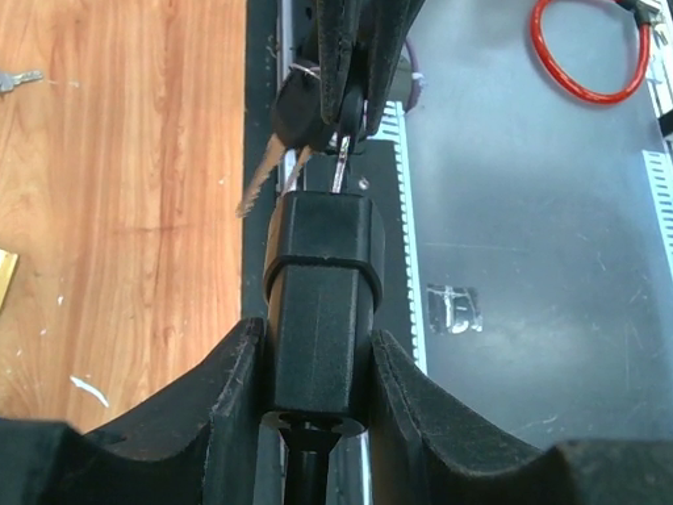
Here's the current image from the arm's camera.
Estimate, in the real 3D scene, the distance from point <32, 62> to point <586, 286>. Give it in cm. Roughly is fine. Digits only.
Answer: 57
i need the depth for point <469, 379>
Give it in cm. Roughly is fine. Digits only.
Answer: 52
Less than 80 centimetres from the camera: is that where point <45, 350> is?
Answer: yes
